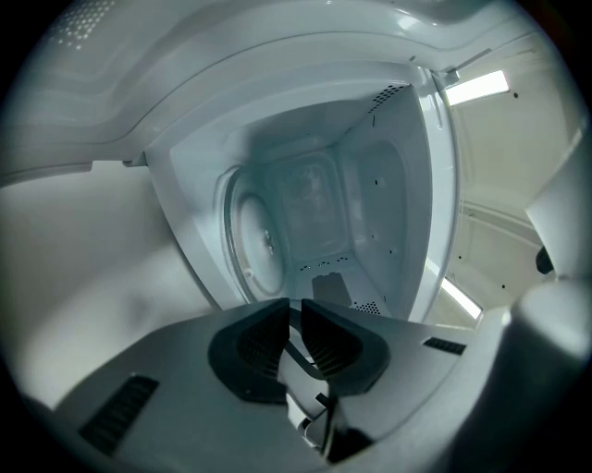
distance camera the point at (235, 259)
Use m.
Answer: 0.130 m
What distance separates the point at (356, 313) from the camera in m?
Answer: 0.073 m
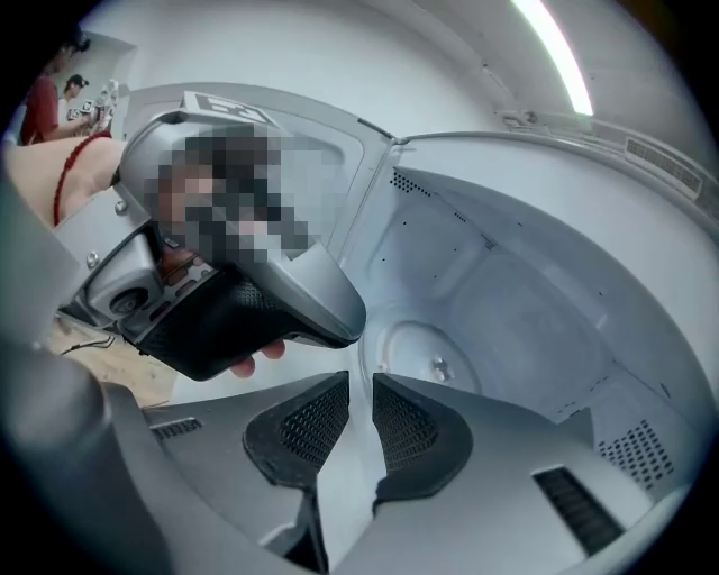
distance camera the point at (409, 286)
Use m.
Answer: 0.300 m
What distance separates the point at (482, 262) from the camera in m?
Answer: 0.283 m
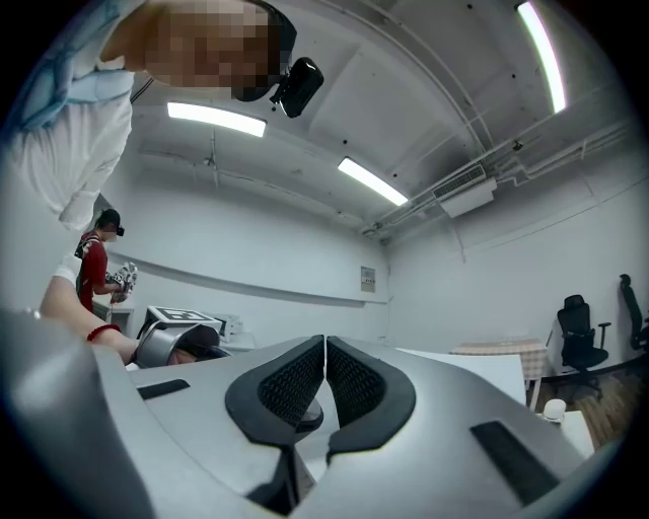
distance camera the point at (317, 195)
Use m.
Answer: 2.784 m
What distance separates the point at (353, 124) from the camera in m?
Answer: 1.659 m
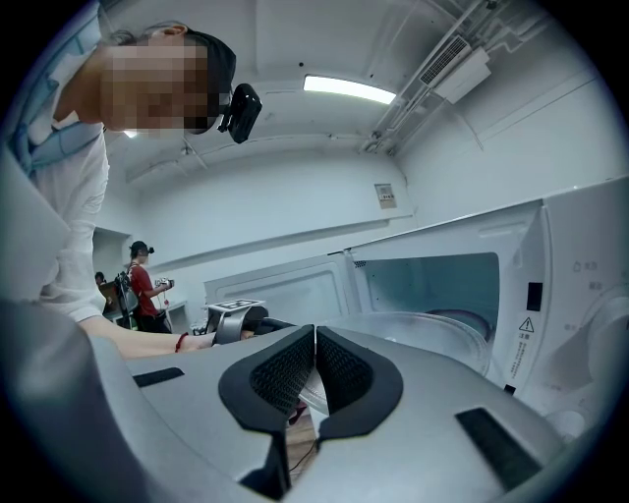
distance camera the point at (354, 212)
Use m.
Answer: 2.710 m
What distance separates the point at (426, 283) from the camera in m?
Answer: 0.385 m
